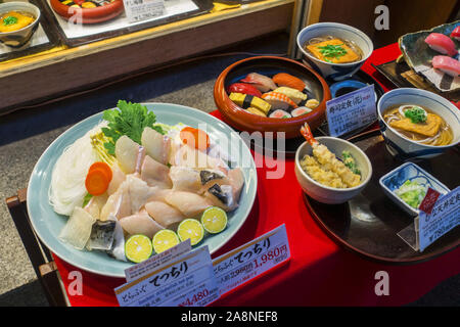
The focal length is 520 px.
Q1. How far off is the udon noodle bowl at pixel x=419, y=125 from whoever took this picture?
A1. 93.4 cm

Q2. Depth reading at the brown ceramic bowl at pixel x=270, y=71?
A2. 108.7 cm

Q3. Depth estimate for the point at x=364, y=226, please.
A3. 85.2 cm

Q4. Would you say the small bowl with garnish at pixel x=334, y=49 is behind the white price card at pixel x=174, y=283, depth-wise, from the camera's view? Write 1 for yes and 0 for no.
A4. 1

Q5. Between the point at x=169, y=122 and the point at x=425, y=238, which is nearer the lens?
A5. the point at x=425, y=238

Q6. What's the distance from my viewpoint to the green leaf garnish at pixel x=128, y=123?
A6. 93.8 cm

